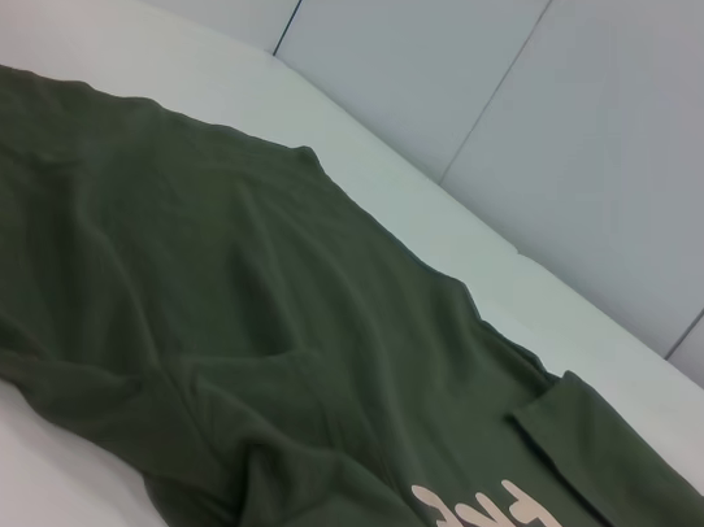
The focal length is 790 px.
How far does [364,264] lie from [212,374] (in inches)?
13.34

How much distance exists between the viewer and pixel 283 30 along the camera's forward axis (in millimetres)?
1307

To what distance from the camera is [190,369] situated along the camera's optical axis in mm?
313

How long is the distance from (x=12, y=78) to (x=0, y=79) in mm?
13

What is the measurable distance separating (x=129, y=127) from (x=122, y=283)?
254mm

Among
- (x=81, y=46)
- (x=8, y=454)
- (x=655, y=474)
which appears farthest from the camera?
(x=81, y=46)

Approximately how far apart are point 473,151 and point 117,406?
0.877m

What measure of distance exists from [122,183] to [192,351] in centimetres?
18.0

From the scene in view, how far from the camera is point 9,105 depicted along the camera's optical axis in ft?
1.815

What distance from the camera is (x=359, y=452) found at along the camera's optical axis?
0.352 m

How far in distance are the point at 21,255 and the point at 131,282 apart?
0.191 feet

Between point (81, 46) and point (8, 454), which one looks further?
point (81, 46)

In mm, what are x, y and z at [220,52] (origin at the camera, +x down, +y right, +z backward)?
(-297, -185, -1110)

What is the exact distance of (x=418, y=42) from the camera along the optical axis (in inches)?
46.15

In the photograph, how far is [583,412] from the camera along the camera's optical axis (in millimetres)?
555

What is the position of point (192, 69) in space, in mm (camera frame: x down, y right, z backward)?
(-231, -189, -940)

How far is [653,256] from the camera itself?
0.962 m

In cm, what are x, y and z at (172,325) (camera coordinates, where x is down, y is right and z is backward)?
(3.2, -9.4, -41.3)

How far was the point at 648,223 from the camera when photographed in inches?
38.14

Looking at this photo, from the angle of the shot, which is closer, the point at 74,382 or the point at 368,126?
the point at 74,382

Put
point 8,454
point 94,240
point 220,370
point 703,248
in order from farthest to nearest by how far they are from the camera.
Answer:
point 703,248
point 94,240
point 220,370
point 8,454

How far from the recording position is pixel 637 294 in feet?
3.187

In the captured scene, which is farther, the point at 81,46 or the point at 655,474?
the point at 81,46
